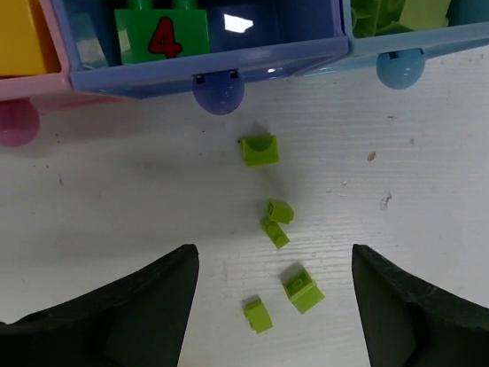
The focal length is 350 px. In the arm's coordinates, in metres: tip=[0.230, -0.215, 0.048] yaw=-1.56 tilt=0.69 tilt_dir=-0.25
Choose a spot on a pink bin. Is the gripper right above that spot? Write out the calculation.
Pink bin: at (27, 96)
Where the gripper would land: (261, 230)
Error right in the picture: about -0.068 m
Error up in the picture: about 0.059 m
Picture right, in the arm's axes = (cos(yaw), sin(yaw)) = (cos(-1.56), sin(-1.56)) = (0.011, -1.000)
Picture up, in the arm's axes = (-sin(yaw), cos(yaw)) = (1.000, 0.011)
Move = error right * picture right + error up * picture up = -0.068 * (0.011, -1.000) + 0.059 * (1.000, 0.011) = (0.058, 0.069) m
Goal = tip + move = (0.230, -0.215) + (0.058, 0.069) = (0.288, -0.146) m
Distance to move = sqrt(0.058^2 + 0.069^2) = 0.090 m
Lined up (within 0.02 m)? 0.090 >= 0.02, so no
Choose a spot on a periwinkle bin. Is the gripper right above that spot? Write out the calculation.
Periwinkle bin: at (264, 38)
Where the gripper would land: (261, 230)
Error right in the picture: about 0.003 m
Error up in the picture: about 0.092 m
Picture right, in the arm's axes = (cos(yaw), sin(yaw)) = (cos(-1.56), sin(-1.56)) = (0.011, -1.000)
Picture up, in the arm's axes = (-sin(yaw), cos(yaw)) = (1.000, 0.011)
Move = error right * picture right + error up * picture up = 0.003 * (0.011, -1.000) + 0.092 * (1.000, 0.011) = (0.092, -0.002) m
Goal = tip + move = (0.230, -0.215) + (0.092, -0.002) = (0.322, -0.217) m
Distance to move = sqrt(0.092^2 + (-0.002)^2) = 0.092 m
Lined up (within 0.02 m)? 0.092 >= 0.02, so no
